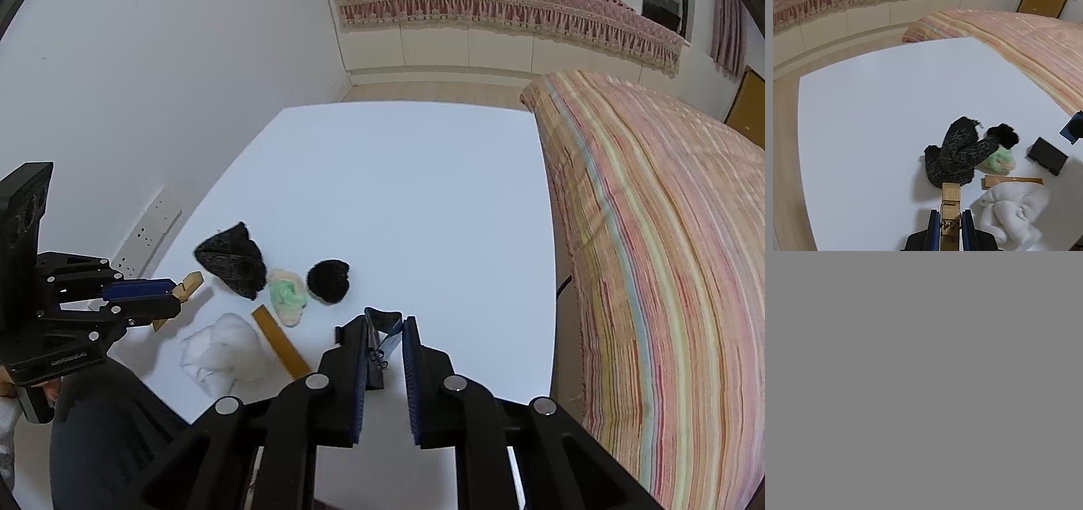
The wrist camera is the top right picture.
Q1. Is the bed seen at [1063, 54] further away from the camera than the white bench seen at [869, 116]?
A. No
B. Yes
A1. B.

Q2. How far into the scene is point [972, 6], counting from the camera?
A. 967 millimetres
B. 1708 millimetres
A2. B.

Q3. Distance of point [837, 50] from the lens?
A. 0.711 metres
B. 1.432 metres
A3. B.

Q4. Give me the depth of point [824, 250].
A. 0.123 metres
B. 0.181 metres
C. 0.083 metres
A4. A.

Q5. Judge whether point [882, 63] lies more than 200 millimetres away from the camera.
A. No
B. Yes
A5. B.

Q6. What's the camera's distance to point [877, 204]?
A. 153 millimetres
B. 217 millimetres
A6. A.

